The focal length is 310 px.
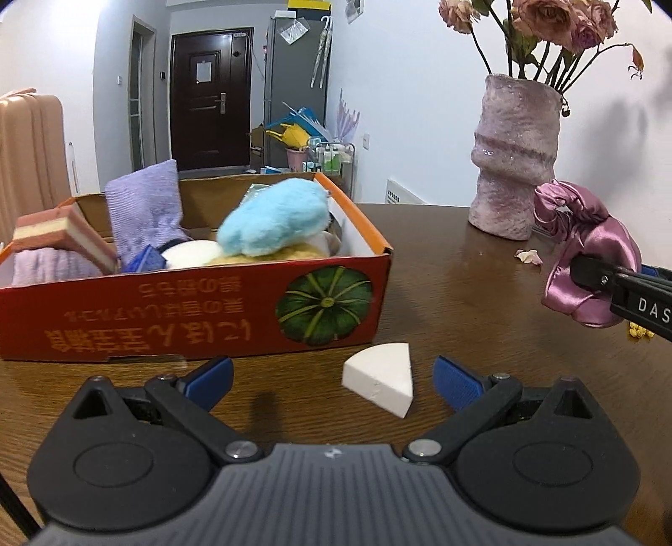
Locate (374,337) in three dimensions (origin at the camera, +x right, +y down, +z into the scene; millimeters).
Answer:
(29, 40, 223)

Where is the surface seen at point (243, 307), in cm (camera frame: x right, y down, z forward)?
(-5.2, 1.5, 17.3)

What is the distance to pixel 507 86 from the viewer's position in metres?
0.317

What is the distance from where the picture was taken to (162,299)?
0.513 feet

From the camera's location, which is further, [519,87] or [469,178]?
[469,178]

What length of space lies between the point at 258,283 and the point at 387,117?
1.411 metres

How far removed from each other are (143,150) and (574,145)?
3899 millimetres

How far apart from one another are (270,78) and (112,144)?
154.2cm

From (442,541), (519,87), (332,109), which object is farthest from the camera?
(332,109)

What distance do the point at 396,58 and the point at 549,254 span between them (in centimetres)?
121.2

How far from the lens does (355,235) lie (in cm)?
23.1

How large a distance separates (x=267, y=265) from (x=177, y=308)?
5.8 cm

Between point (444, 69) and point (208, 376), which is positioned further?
point (444, 69)

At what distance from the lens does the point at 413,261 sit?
33.2 cm

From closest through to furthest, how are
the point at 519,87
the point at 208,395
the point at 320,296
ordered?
the point at 208,395 → the point at 320,296 → the point at 519,87

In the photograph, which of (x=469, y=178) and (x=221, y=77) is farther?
(x=221, y=77)

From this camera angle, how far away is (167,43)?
113.85 inches

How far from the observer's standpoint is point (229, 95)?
3614mm

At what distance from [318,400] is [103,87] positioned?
2.972m

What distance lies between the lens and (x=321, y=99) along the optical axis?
2.486m

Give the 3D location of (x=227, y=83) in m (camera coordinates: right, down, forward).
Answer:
(-1.475, -2.695, 3.513)

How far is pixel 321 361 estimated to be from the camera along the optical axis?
19.8cm

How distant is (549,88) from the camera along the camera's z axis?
0.935ft
